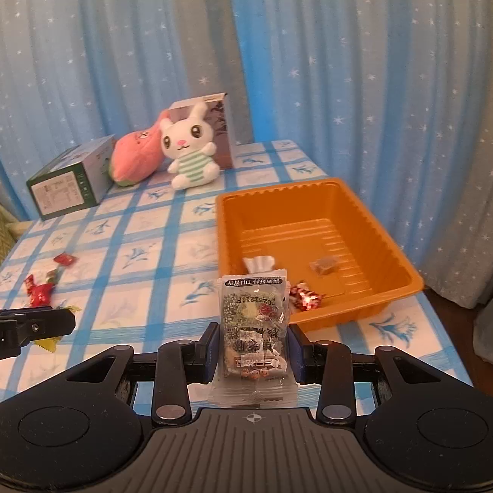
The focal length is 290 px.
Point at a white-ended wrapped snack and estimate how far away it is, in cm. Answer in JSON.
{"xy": [260, 262], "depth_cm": 38.2}
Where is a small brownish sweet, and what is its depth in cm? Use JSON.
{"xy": [324, 264], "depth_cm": 38.5}
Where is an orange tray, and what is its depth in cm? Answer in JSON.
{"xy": [402, 266], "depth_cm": 29.1}
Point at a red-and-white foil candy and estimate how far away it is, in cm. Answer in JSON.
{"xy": [305, 297], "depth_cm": 33.8}
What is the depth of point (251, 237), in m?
0.47
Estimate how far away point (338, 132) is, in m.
0.79
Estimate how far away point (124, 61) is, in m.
0.68
